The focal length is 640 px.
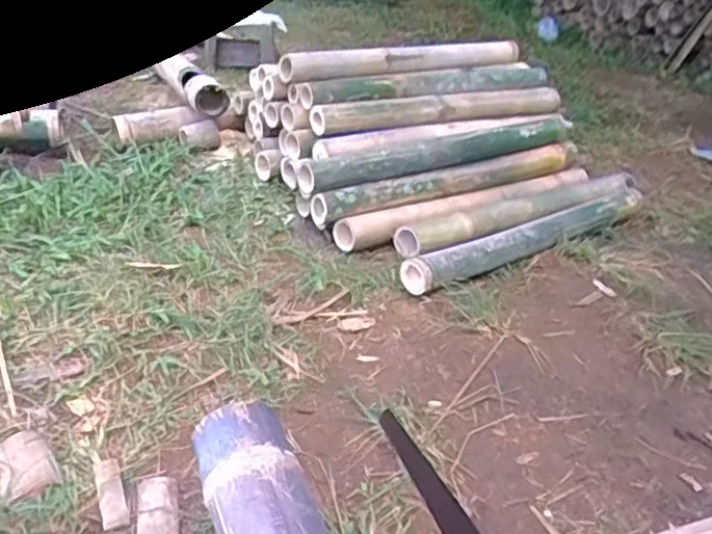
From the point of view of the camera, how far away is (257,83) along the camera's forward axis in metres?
1.599

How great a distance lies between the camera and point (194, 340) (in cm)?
103.8

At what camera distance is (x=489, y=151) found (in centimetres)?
149.0

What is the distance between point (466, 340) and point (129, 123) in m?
1.070

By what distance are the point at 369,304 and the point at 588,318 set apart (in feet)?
1.285

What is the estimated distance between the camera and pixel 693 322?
1205 mm

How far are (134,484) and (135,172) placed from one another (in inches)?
35.56

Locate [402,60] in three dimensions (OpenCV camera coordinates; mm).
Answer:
(117, -523, 1640)

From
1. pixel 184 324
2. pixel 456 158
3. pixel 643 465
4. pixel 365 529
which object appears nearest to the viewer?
pixel 365 529

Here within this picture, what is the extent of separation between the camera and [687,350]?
3.587 feet

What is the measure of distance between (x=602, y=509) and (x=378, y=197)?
2.393 feet

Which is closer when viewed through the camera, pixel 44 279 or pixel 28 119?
pixel 44 279

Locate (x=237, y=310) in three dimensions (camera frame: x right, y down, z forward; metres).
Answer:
(-0.205, 0.074, 1.099)

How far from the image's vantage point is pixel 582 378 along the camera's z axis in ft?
3.449

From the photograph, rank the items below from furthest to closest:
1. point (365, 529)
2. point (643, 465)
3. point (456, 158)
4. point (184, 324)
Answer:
point (456, 158) > point (184, 324) > point (643, 465) > point (365, 529)

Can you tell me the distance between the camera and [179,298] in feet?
3.687

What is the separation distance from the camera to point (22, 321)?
1.008 meters

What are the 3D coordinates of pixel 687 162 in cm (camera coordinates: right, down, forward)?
(104.2, -33.0, 209.8)

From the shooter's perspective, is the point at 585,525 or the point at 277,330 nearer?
the point at 585,525

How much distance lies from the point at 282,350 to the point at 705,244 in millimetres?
1071

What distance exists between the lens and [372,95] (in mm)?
1510

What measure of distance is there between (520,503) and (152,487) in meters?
0.479

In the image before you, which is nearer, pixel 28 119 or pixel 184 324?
pixel 184 324
